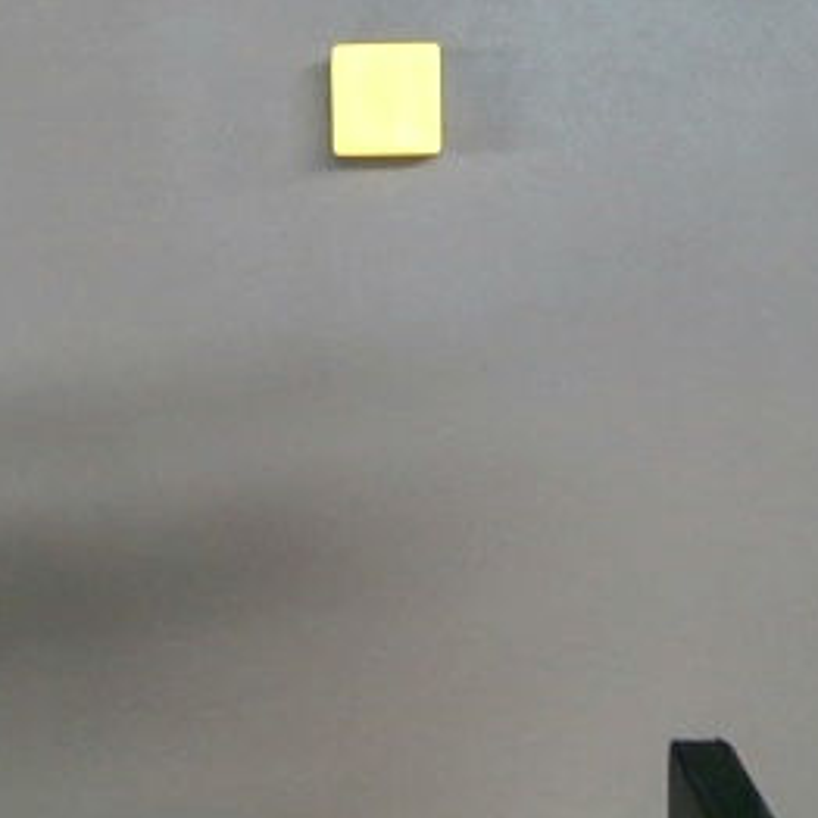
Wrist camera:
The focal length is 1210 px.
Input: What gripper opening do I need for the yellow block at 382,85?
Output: 0.050 meters
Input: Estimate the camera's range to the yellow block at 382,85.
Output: 0.558 meters
